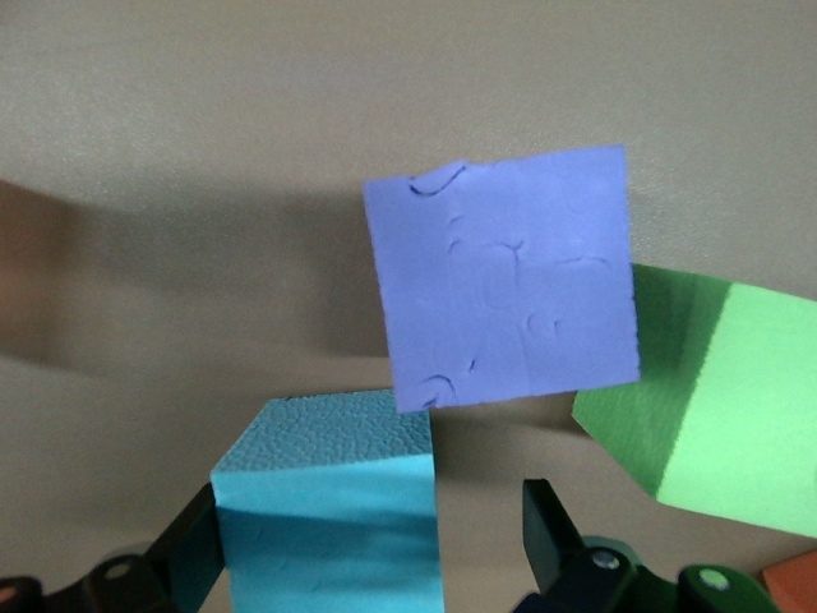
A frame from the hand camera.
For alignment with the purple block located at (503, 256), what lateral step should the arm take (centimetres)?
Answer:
Around 3.3 cm right.
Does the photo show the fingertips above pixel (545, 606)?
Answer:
Yes.
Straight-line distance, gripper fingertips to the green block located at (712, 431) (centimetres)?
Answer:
About 10.0 cm straight-line.
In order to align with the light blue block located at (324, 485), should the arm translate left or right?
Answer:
Confirmed: left.
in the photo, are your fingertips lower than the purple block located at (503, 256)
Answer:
Yes.
